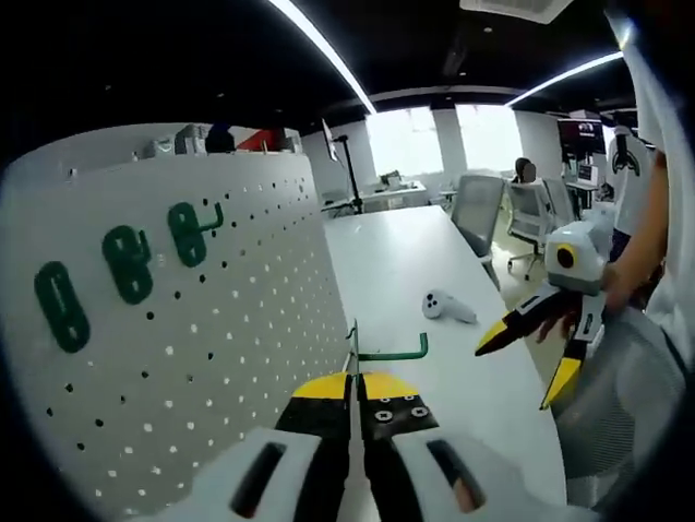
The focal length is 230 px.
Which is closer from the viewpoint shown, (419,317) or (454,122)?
(419,317)

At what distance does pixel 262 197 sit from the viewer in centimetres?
21.8

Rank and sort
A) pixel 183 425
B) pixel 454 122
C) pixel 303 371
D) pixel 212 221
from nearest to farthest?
pixel 183 425
pixel 212 221
pixel 303 371
pixel 454 122

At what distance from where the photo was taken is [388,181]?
369.6 cm

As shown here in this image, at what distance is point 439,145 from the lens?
188.89 inches

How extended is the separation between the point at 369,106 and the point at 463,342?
16.321ft

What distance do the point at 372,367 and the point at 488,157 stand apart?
603.6cm

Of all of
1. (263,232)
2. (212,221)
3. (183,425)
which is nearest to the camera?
(183,425)

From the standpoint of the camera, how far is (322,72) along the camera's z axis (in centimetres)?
268.9

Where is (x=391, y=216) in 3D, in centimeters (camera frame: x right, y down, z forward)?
(31.2, -31.8, 161.9)

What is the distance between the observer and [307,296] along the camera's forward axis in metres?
0.295

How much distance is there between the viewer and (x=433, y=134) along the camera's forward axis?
15.520 feet

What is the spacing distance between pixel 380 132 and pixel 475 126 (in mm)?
2427

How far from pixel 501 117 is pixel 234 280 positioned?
6.595 m

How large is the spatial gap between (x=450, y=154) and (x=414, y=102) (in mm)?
1555

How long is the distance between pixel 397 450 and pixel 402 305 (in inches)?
21.12

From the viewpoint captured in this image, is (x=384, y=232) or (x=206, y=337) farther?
(x=384, y=232)

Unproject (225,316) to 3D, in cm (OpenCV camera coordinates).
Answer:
(-9.6, 4.3, 15.9)

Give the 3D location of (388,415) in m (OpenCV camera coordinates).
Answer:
(0.014, 0.052, 0.064)

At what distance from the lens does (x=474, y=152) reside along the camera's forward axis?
460.5cm

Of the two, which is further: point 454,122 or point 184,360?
point 454,122

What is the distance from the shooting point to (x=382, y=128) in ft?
16.026

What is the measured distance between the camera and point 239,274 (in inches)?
7.14
